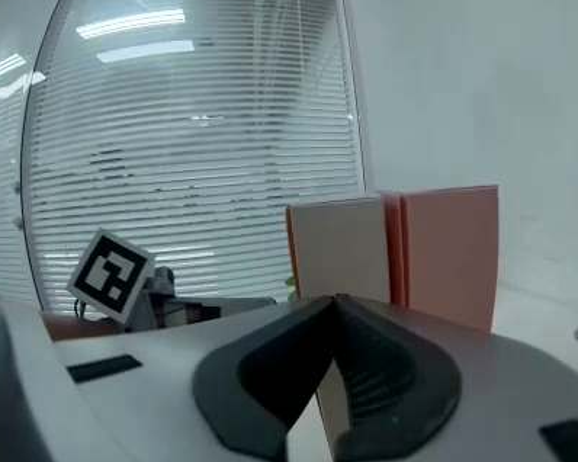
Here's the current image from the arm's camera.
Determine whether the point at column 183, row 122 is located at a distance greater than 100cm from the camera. No
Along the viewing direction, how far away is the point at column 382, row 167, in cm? 59.5cm
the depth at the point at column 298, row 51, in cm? 54.9cm
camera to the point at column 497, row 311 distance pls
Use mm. 375mm
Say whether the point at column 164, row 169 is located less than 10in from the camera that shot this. No
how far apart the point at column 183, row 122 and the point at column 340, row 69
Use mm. 512mm
